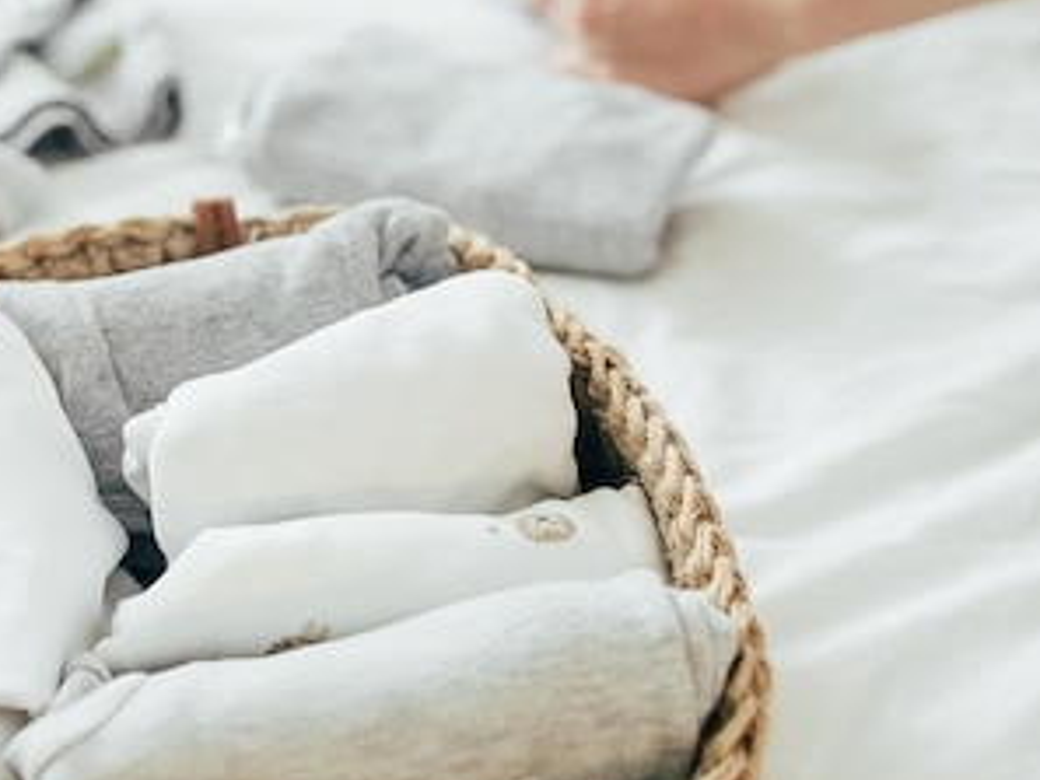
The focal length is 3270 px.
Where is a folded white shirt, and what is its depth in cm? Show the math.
Pixel: (362, 575)
Opposite edges: (103, 638), (649, 519)
Size in pixels = √((649 - 103)² + (638 - 519)²) = 559 px
Physical size ≈ 15.3 cm
Distance from the camera = focal length × physical size / size in pixels = 3270 × 15.3 / 559 = 89.5 cm
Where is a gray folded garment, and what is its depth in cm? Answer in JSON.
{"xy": [386, 736], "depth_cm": 82.4}
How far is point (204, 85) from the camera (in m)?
1.28
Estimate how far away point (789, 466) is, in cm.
106.1
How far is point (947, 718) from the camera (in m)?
0.96
